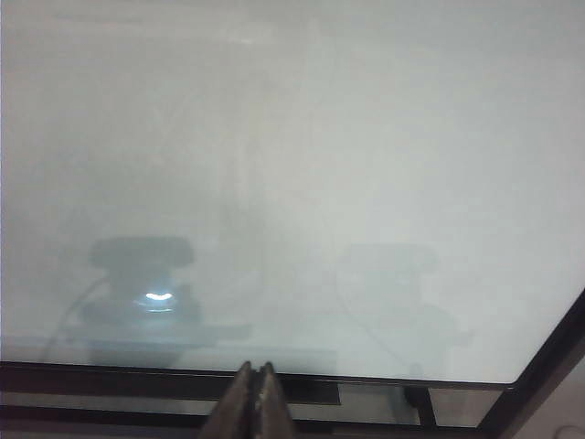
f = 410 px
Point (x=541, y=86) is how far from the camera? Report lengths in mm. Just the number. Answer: 304
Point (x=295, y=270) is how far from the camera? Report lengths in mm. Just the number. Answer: 398
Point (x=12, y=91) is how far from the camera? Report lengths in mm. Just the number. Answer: 273
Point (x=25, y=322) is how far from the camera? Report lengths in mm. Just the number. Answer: 408
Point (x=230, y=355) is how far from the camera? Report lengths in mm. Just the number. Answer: 470
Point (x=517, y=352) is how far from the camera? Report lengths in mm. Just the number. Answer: 522
